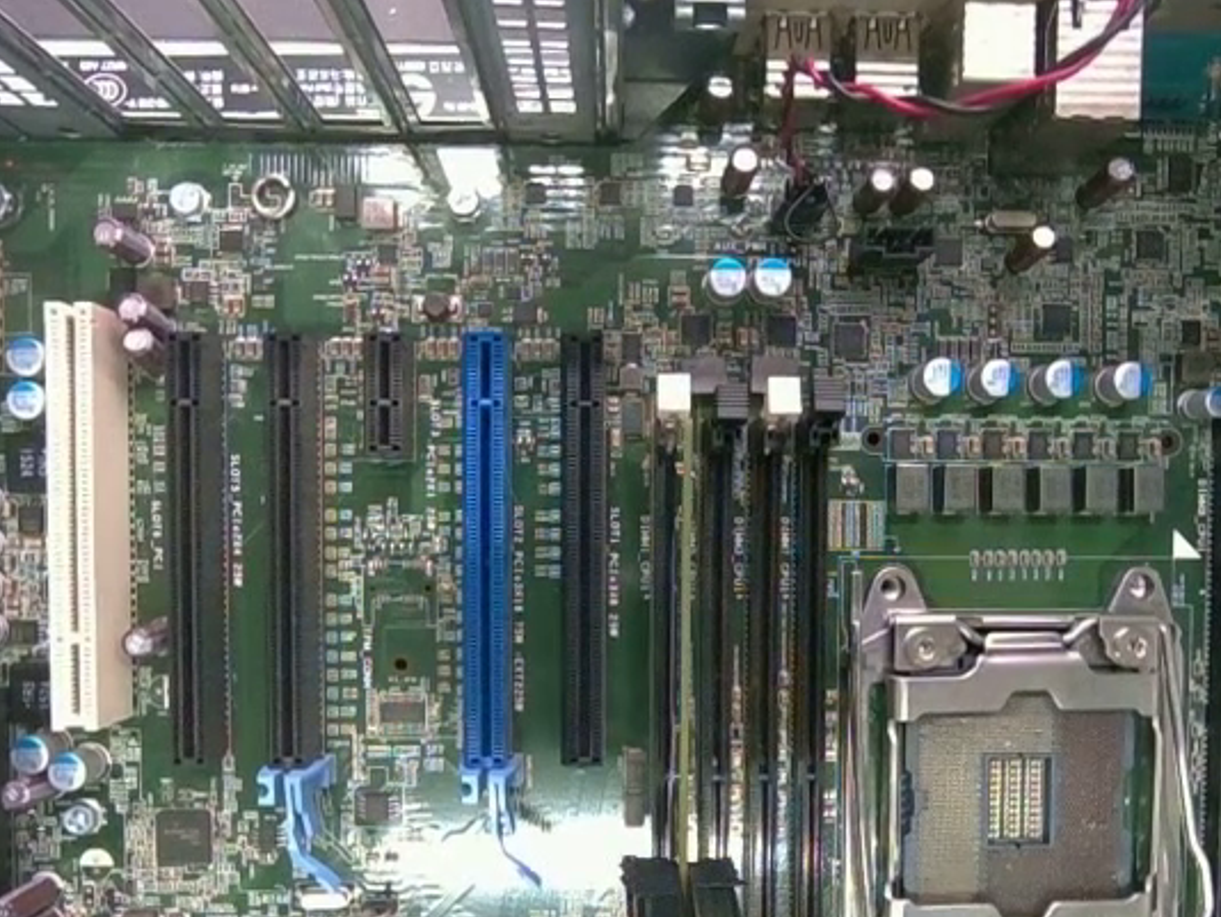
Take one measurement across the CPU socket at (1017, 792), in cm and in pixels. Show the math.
Physical size ≈ 8.0 cm
Endpoints: (844, 791), (1191, 795)
Apparent size = √((1191 − 844)² + (795 − 791)²) = 347 px
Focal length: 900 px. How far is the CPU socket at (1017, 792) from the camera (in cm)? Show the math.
Depth = focal length × physical size ÷ apparent size = 900 × 8.0 ÷ 347 = 20.7 cm
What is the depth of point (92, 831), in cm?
19.7
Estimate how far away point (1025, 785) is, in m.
0.201
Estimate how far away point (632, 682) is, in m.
0.201
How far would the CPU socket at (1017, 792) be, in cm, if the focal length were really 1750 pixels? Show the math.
Depth = focal length × physical size ÷ apparent size = 1750 × 8.0 ÷ 347 = 40.3 cm
